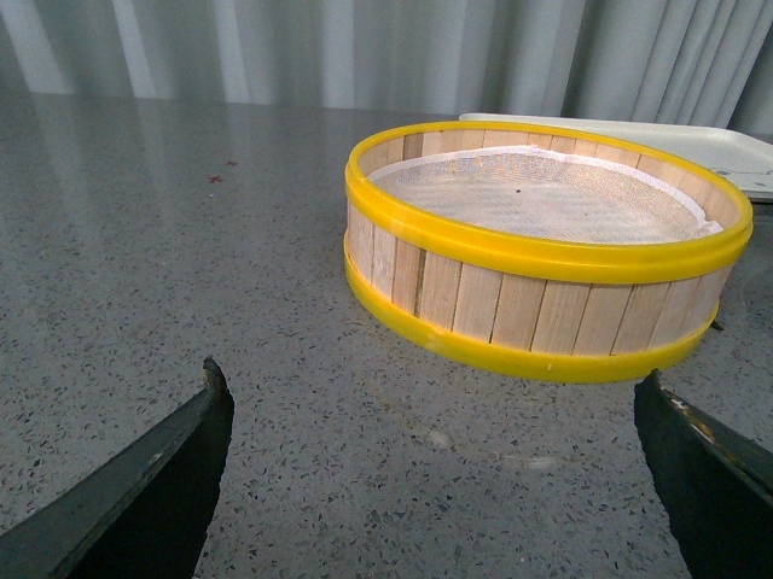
Q1. Which side would I find the steamer basket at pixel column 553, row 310 on relative to my fingers, left or right?
A) right B) left
A1. A)

Q2. So how far away from us is the steamer basket in this picture?
A) 199 mm B) 661 mm C) 363 mm D) 1206 mm
A2. A)

